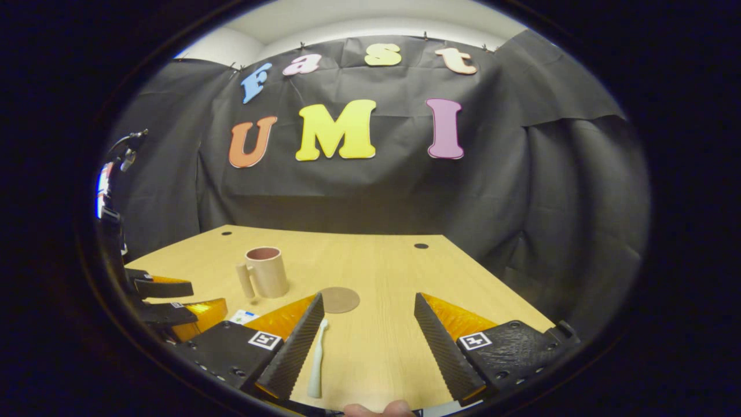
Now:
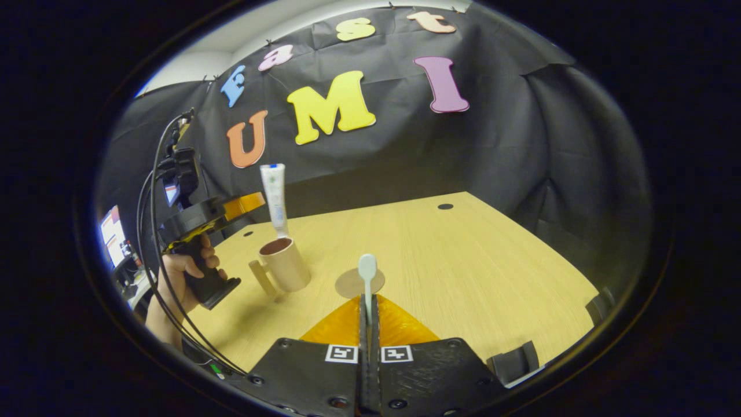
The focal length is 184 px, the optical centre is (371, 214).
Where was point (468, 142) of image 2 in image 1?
[454, 188]
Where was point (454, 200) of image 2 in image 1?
[430, 241]
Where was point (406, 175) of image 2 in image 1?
[390, 210]
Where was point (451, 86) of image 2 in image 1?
[452, 132]
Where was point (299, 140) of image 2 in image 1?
[299, 156]
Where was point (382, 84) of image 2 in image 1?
[390, 119]
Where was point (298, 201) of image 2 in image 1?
[283, 214]
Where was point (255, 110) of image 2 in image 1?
[266, 114]
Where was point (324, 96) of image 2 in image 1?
[334, 118]
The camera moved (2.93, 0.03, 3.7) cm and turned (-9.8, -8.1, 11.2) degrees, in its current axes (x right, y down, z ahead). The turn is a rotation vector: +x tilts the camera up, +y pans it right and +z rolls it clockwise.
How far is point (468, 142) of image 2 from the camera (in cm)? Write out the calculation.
Match in image 1: (454, 188)
Lens distortion: too large to triangulate
Estimated depth ≈ 56.2 cm
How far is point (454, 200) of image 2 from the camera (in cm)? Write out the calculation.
Match in image 1: (430, 241)
Lens distortion: small
Without the rotation = (430, 241) rotated by (9.8, 8.1, -11.2) degrees = (461, 195)
Parallax in x = 461 − 454 = 7 px, too small to triangulate
Estimated depth ≈ 62.0 cm
